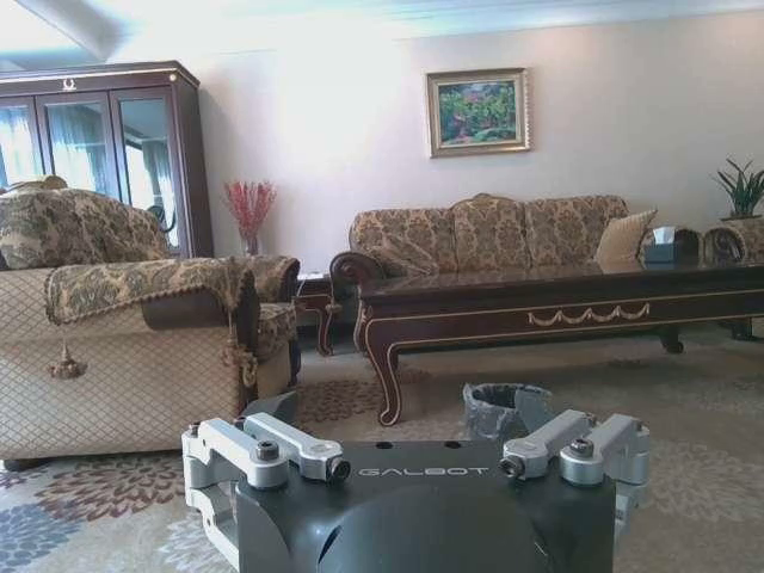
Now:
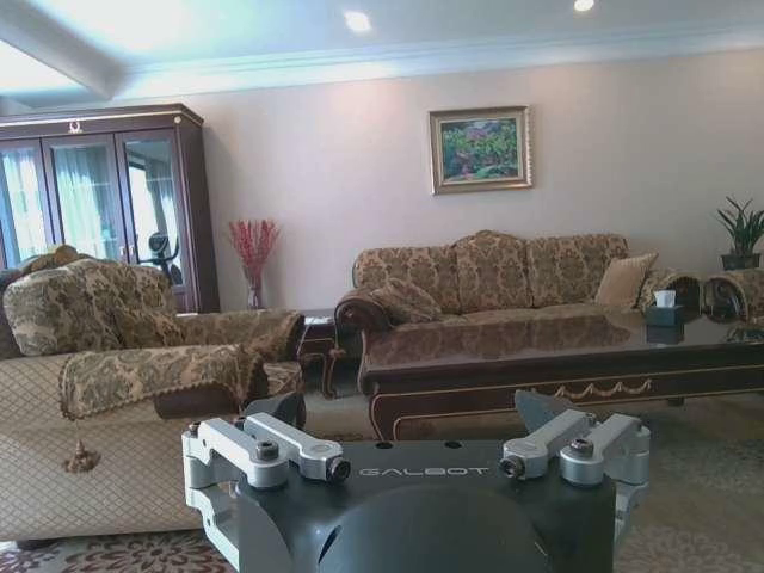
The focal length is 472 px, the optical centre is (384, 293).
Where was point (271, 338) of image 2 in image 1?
[265, 279]
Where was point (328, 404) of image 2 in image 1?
[325, 359]
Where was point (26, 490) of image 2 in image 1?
[13, 407]
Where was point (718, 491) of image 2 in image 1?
[717, 413]
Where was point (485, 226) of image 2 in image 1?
[483, 189]
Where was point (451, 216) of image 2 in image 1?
[449, 180]
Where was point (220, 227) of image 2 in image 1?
[216, 190]
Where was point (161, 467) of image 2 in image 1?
[150, 384]
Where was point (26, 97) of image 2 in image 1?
[22, 58]
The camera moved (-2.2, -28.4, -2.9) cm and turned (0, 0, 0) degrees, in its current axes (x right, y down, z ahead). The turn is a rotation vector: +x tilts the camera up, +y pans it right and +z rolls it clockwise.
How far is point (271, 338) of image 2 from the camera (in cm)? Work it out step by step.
Match in image 1: (265, 279)
Lens distortion: small
Corrected for the turn = (265, 279) rotated by (0, 0, 0) degrees = (265, 279)
Disparity in y = 279 - 338 = -59 px
Pixels from centre = 279 - 293 = -14 px
Depth = (focal length * move down - pixels from centre * move ahead) / disparity = (472 * (-28.4) - (-14) * (-2.9)) / (-59) = (-13404.8 - 40.6) / (-59) = -13445.4 / (-59) = 227.9 cm
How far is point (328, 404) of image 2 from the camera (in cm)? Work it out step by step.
Match in image 1: (325, 359)
Lens distortion: small
Corrected for the turn = (325, 359) rotated by (0, 0, 0) degrees = (325, 359)
Disparity in y = 359 - 404 = -45 px
Pixels from centre = 359 - 293 = 66 px
Depth = (focal length * move down - pixels from centre * move ahead) / disparity = (472 * (-28.4) - 66 * (-2.9)) / (-45) = (-13404.8 - (-191.4)) / (-45) = -13213.4 / (-45) = 293.6 cm
